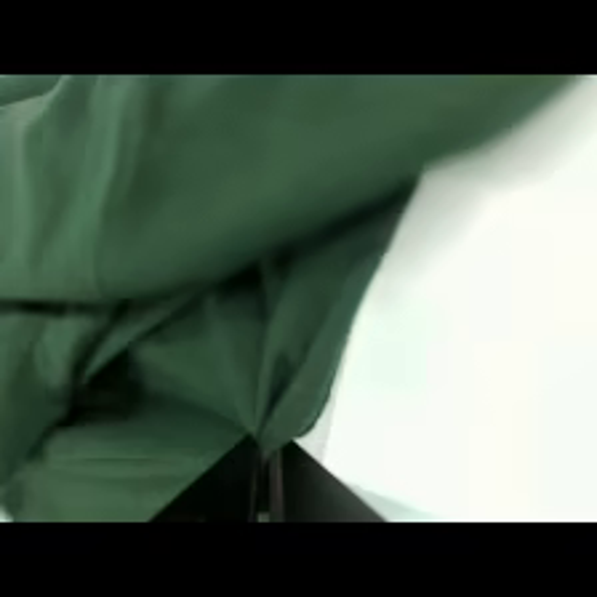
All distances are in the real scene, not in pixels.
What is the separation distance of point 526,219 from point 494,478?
0.09 meters

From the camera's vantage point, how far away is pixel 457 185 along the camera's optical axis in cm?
19.2

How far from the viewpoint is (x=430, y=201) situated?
0.20 metres

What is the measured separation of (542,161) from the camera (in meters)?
0.18

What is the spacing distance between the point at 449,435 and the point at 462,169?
0.300 feet

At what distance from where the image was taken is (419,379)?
0.21 meters

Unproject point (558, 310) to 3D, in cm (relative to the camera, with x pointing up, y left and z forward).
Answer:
(0.7, -9.2, 18.9)

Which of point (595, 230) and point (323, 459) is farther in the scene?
point (323, 459)

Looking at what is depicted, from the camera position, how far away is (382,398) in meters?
0.22

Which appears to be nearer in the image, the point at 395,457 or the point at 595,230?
the point at 595,230

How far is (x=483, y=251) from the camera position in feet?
0.63

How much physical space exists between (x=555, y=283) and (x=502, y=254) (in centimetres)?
1.8

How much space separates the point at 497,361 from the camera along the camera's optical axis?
0.662 ft

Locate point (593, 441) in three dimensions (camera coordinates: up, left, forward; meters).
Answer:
(-0.035, -0.106, 0.196)

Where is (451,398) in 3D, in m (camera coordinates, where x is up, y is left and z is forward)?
(-0.023, -0.067, 0.212)

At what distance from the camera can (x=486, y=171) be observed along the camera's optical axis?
187 millimetres

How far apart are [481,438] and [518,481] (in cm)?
1.9

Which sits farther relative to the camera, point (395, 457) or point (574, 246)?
point (395, 457)

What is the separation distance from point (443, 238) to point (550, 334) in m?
0.04

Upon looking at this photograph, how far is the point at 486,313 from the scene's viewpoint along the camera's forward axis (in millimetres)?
199
